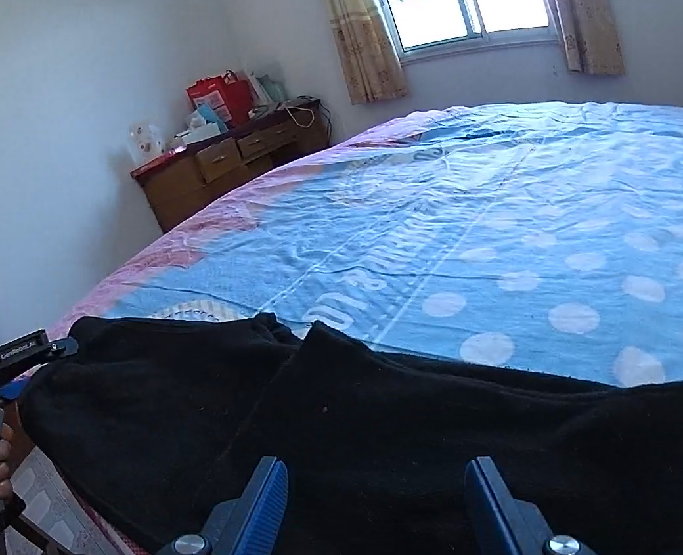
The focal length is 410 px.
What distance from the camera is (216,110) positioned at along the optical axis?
2341mm

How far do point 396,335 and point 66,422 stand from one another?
0.874 feet

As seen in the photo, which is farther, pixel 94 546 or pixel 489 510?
pixel 94 546

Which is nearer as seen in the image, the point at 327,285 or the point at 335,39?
the point at 327,285

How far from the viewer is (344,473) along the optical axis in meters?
0.158

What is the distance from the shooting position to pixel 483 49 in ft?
6.493

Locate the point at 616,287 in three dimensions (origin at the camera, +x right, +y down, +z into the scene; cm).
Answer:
(18.0, -0.2, 22.2)

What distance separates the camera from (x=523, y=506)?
3.03 inches

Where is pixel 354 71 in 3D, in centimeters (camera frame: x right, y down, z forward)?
(5.5, -131.3, 232.0)

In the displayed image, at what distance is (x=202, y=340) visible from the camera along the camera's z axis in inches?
11.39

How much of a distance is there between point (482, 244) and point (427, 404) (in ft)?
0.669

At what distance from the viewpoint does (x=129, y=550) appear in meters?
0.173

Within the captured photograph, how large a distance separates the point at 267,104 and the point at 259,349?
2678 millimetres

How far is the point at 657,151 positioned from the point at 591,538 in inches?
24.93

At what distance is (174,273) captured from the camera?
1.657ft

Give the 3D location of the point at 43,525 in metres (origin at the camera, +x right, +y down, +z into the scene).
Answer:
(-1.143, 0.816, 0.968)

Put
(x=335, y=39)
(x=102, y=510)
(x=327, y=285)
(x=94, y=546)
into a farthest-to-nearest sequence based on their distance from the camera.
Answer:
1. (x=335, y=39)
2. (x=94, y=546)
3. (x=327, y=285)
4. (x=102, y=510)

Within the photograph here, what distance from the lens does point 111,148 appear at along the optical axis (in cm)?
199.0

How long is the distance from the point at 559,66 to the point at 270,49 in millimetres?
1920

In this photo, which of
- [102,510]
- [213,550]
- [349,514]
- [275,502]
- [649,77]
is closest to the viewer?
[213,550]

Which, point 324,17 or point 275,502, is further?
point 324,17

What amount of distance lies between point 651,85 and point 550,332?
2271mm

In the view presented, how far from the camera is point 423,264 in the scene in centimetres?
33.0
